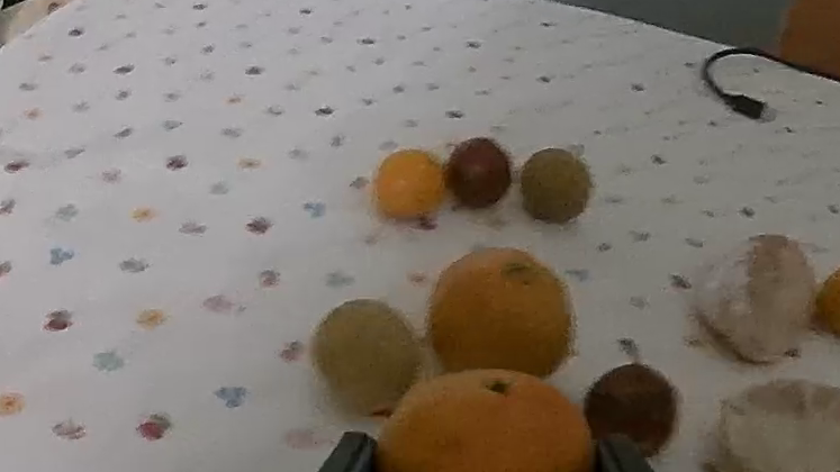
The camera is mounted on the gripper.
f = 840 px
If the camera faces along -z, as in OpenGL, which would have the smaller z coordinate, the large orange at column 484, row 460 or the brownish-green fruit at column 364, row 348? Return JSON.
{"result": "the brownish-green fruit"}
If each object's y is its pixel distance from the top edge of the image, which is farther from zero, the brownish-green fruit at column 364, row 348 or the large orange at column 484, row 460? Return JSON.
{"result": "the large orange"}
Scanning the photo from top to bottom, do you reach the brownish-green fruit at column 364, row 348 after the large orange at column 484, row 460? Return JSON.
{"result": "no"}
